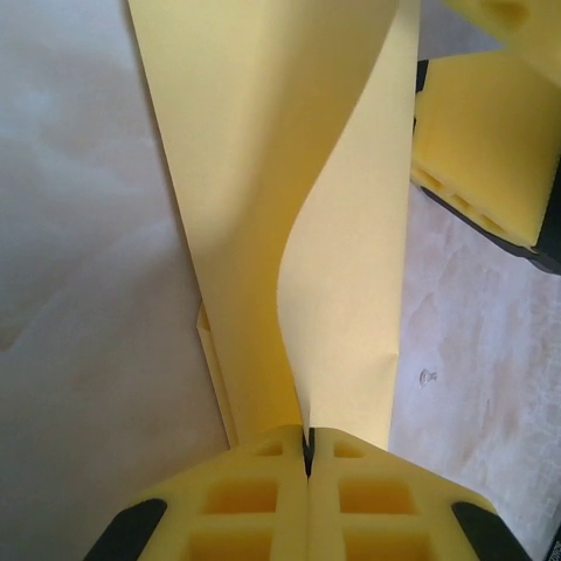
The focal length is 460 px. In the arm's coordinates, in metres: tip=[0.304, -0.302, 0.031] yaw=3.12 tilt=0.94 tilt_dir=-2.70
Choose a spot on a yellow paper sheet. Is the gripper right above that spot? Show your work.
Yellow paper sheet: at (283, 98)
Spot straight below the gripper: (253, 431)
Offset right in the image ≈ -0.005 m, ignoring height (the point only appears right of the landing spot because of the viewpoint)
Offset up in the image ≈ 0.070 m
Image right, in the arm's axes = (cos(yaw), sin(yaw)) = (cos(3.12), sin(3.12)) = (-1.000, 0.022)
Image up, in the arm's axes = (-sin(yaw), cos(yaw)) = (-0.022, -1.000)
Move = offset right × image right + offset up × image up = -0.005 × (-1.000, 0.022) + 0.070 × (-0.022, -1.000) = (0.003, -0.070) m
New position = tip + move = (0.304, -0.302) + (0.003, -0.070) = (0.307, -0.372) m
Length of the move = √(0.003² + (-0.070)²) = 0.070 m
Lined up (within 0.02 m)? 0.070 ≥ 0.02, so no
